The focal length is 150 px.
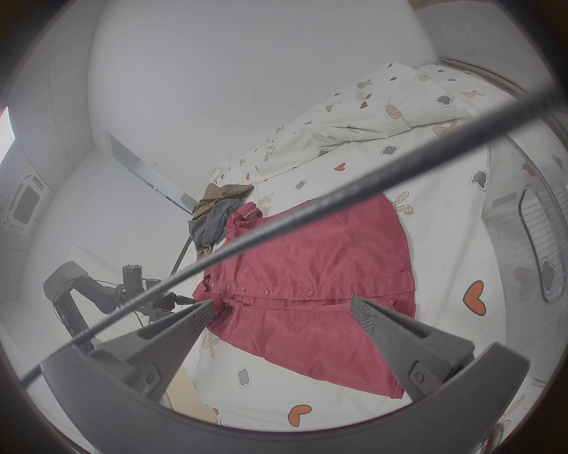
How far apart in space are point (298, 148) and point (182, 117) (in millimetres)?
1277

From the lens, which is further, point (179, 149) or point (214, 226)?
point (179, 149)

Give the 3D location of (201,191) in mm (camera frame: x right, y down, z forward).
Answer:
(-1131, -492, 1931)

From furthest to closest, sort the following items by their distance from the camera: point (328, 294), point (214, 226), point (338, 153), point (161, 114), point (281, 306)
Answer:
1. point (161, 114)
2. point (214, 226)
3. point (338, 153)
4. point (281, 306)
5. point (328, 294)

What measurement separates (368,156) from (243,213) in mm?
410

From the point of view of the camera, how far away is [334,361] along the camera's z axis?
0.146 m

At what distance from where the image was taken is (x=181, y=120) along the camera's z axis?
1067 mm

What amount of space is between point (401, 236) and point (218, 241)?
69.9 cm

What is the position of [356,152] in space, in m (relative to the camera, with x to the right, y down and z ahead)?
(0.206, -0.213, 0.386)

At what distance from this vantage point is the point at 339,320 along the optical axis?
176mm

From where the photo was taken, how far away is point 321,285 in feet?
0.816

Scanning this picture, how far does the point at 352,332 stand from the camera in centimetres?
15.6

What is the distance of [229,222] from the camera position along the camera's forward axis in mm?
543

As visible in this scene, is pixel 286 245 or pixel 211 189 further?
pixel 211 189

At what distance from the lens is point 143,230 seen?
2.518 meters

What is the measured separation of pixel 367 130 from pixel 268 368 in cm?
60.5

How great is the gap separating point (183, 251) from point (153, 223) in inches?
37.75

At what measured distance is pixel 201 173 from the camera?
5.248 feet

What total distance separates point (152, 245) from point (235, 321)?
3491mm

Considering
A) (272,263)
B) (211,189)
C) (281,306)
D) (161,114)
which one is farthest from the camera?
(161,114)

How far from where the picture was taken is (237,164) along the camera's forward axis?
1088 millimetres

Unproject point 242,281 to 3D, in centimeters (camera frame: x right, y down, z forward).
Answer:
(-11.3, 14.7, 39.8)

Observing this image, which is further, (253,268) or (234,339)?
(253,268)
